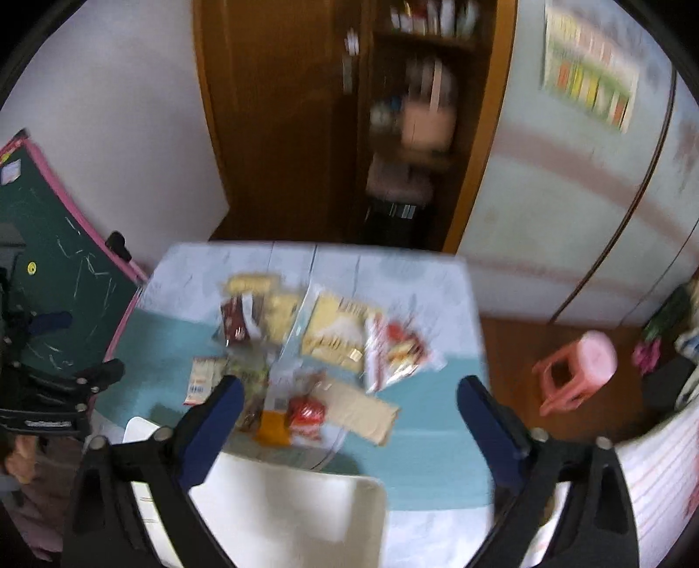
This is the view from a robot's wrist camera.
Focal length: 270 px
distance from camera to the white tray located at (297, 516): 9.5 inches
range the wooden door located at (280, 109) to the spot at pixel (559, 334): 75.8 inches
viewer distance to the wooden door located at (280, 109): 42.4 inches
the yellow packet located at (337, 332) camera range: 13.9 inches
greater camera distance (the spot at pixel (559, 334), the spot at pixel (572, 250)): The spot at pixel (559, 334)
